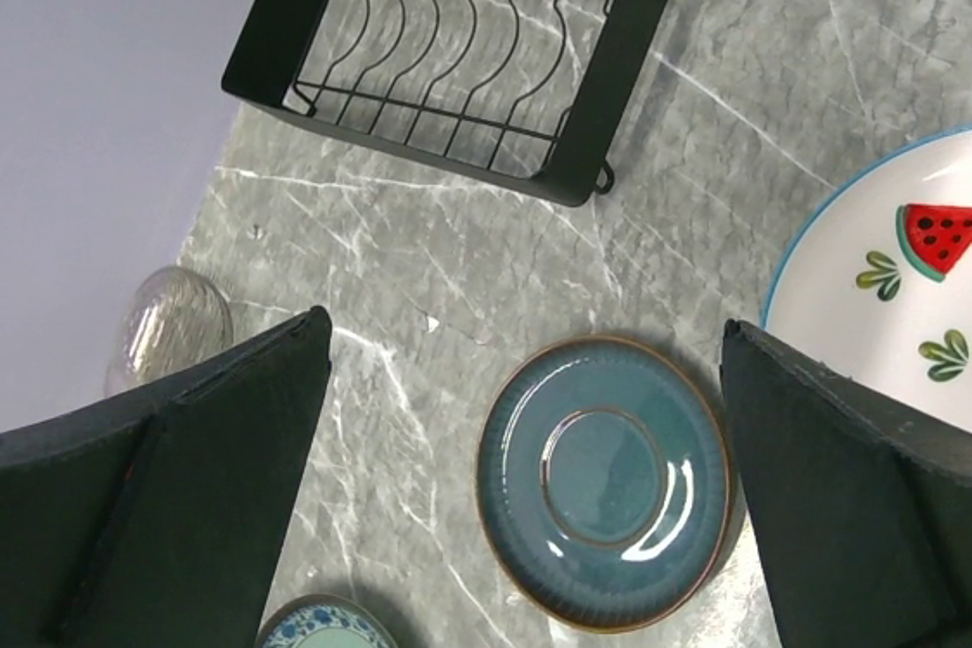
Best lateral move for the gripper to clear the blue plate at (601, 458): left.
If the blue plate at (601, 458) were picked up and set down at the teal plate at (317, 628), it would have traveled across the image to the left.
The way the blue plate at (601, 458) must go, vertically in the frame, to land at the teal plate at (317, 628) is down.
